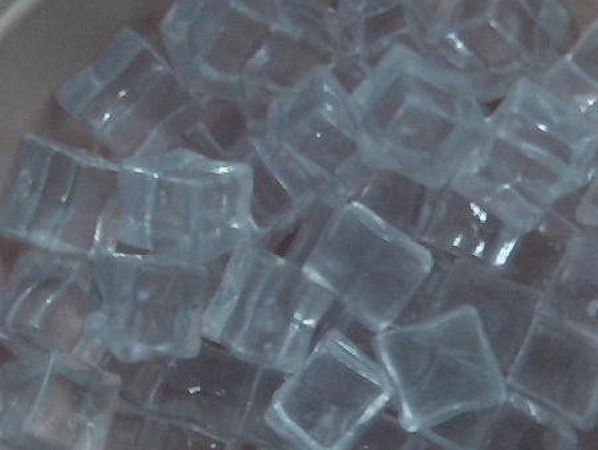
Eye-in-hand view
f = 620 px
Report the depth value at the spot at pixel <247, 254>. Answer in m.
0.144m from the camera.

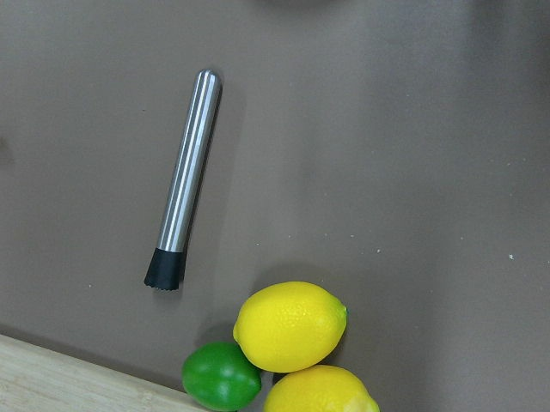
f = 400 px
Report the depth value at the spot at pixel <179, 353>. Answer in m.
0.379m from the camera.

